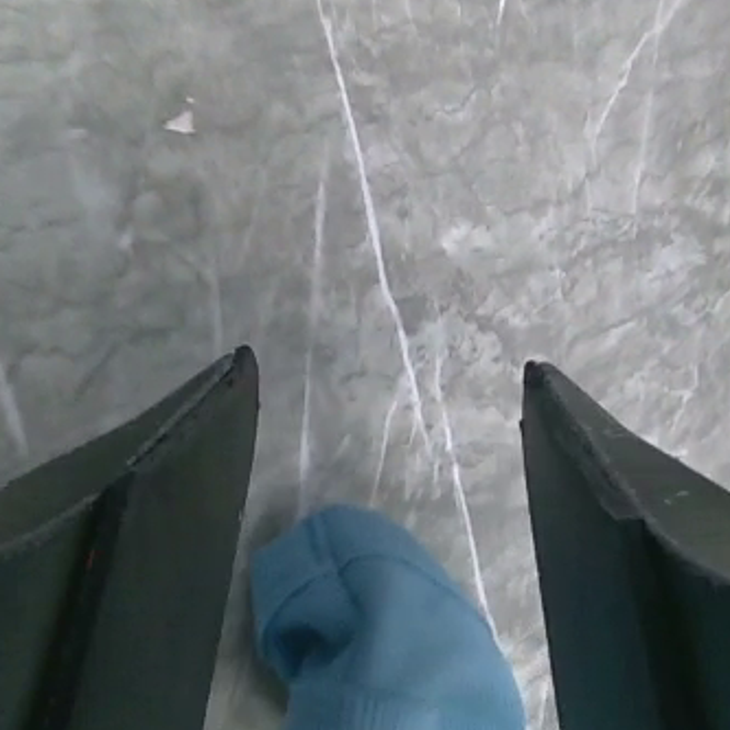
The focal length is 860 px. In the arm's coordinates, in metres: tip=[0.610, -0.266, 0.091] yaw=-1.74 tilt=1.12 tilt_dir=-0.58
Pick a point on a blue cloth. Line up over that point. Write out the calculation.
Blue cloth: pixel (404, 691)
Going straight down, the gripper lands at: (216, 369)
Gap right in the image ~ 0.028 m
Gap up in the image ~ -0.068 m
Image right, in the arm's axes = (cos(yaw), sin(yaw)) = (cos(-1.74), sin(-1.74)) = (-0.168, -0.986)
Image up, in the arm's axes = (-sin(yaw), cos(yaw)) = (0.986, -0.168)
Move = gap right * image right + gap up * image up = 0.028 * (-0.168, -0.986) + (-0.068) * (0.986, -0.168) = (-0.072, -0.016) m
Goal = tip + move = (0.610, -0.266) + (-0.072, -0.016) = (0.538, -0.282) m
Length of the move = sqrt((-0.072)**2 + (-0.016)**2) = 0.074 m
Lined up to begin with (within 0.02 m)? 0.074 >= 0.02, so no
